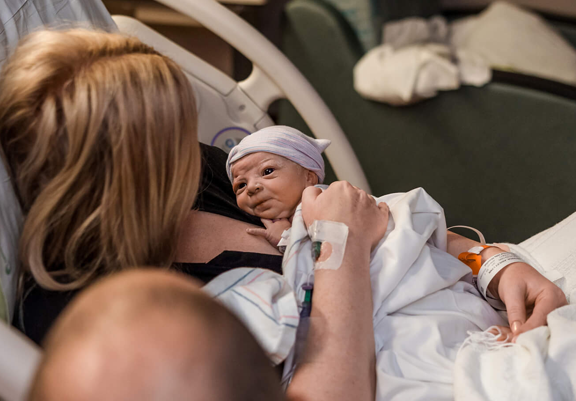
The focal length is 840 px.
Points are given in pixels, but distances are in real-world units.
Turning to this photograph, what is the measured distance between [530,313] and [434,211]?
0.21 metres

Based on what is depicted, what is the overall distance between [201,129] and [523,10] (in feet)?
6.74

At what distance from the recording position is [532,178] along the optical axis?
2572mm

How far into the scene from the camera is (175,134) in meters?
1.02

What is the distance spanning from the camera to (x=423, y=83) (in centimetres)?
250

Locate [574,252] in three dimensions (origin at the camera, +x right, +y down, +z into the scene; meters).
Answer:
(0.44, 0.08, 1.25)

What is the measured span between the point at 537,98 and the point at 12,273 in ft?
6.08

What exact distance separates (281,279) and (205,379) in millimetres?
520

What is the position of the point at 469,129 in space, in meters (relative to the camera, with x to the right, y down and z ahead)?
(0.56, -0.22, 2.58)

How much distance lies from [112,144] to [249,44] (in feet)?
2.65

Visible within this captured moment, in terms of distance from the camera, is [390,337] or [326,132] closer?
[390,337]

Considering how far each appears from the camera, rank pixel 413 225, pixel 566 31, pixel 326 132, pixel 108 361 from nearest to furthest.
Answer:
1. pixel 108 361
2. pixel 413 225
3. pixel 326 132
4. pixel 566 31

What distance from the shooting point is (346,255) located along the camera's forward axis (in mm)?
1065

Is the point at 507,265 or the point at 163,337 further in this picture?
the point at 507,265

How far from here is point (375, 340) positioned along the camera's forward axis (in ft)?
3.60

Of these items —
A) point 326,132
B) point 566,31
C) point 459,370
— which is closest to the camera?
point 459,370

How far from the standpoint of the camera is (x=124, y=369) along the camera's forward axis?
51cm

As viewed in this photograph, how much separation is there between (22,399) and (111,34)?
20.8 inches

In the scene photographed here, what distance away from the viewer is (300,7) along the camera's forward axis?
8.64ft

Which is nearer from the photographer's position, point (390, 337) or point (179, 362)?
point (179, 362)

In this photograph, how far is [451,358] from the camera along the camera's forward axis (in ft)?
3.49

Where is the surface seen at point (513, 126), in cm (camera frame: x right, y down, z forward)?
(69, -22, 254)

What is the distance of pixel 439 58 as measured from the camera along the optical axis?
257cm
